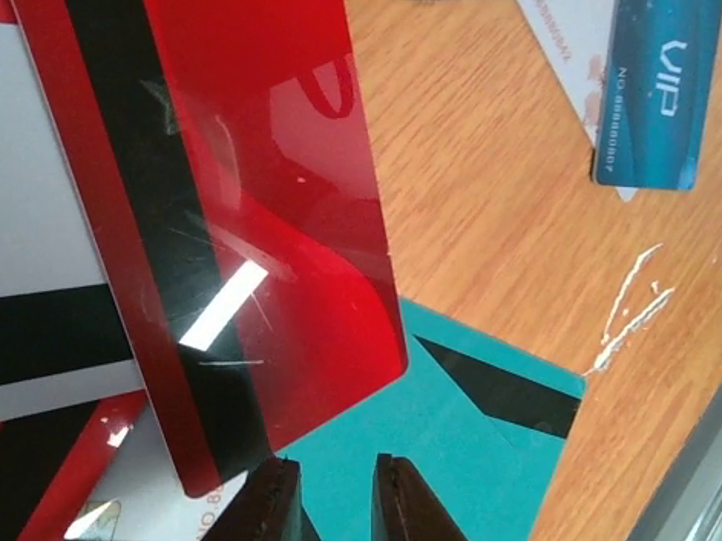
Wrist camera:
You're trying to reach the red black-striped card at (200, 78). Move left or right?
Left.
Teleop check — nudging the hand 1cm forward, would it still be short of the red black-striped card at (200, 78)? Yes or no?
Yes.
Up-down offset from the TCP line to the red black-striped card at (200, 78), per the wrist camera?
Up 5.9cm.
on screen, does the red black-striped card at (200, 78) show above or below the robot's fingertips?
Above.
